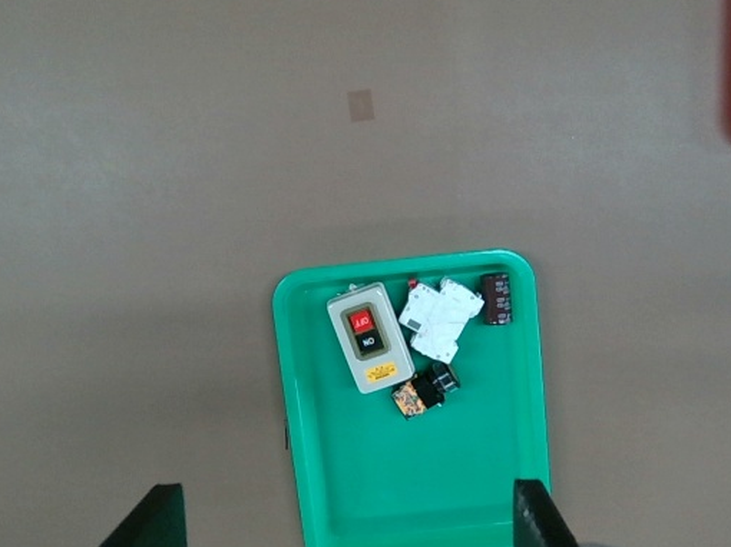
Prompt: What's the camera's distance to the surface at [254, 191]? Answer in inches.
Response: 22.7in

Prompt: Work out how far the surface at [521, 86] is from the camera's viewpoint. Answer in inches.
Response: 21.7in

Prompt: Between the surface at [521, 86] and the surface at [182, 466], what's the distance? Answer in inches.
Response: 21.3in

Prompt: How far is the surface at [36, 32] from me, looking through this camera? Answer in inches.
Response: 22.3in

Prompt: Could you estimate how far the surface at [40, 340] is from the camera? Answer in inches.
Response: 23.8in

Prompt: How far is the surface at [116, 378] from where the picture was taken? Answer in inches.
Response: 23.9in

